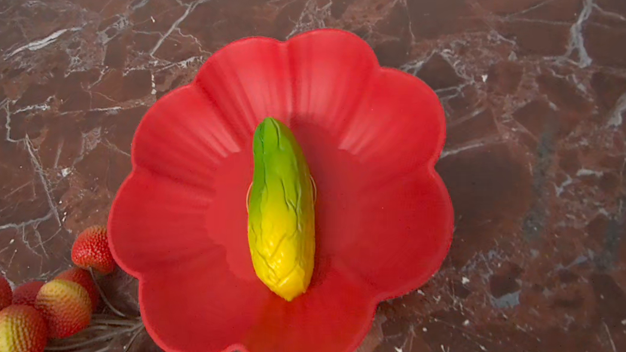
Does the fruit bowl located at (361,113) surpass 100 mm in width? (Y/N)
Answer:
Y
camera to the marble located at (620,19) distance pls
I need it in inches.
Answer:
Estimated at 12.7 in.
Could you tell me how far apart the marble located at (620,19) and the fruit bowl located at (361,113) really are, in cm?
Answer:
It's about 21.8 cm.
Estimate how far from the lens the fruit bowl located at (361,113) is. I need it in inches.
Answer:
Looks like 12.9 in.
